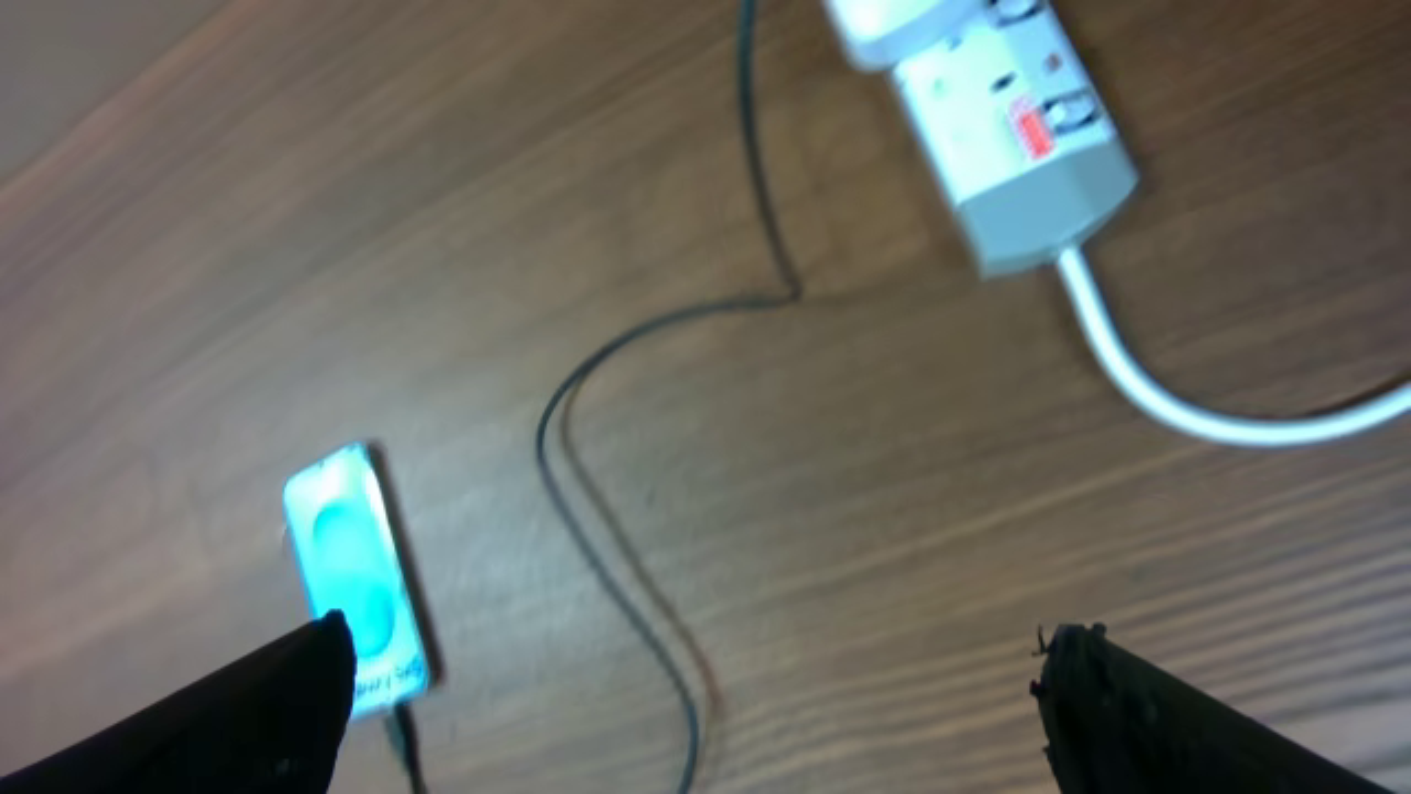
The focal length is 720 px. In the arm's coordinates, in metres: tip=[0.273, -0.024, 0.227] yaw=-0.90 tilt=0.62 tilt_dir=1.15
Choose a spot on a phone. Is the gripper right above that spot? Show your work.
Phone: pixel (345, 539)
Where the gripper would land: (866, 530)
Error right in the image ≈ -0.292 m
Error up in the image ≈ -0.014 m
Image right, in the arm's axes = (cos(yaw), sin(yaw)) = (cos(-0.90), sin(-0.90)) = (0.622, -0.783)
Image up, in the arm's axes = (-sin(yaw), cos(yaw)) = (0.783, 0.622)
Move = error right · image right + error up · image up = -0.292 · (0.622, -0.783) + (-0.014) · (0.783, 0.622) = (-0.193, 0.220) m
Goal = tip + move = (0.273, -0.024) + (-0.193, 0.220) = (0.080, 0.196) m
Length of the move = √((-0.193)² + 0.220²) = 0.293 m
Lined up (within 0.02 m)? 0.293 ≥ 0.02, so no
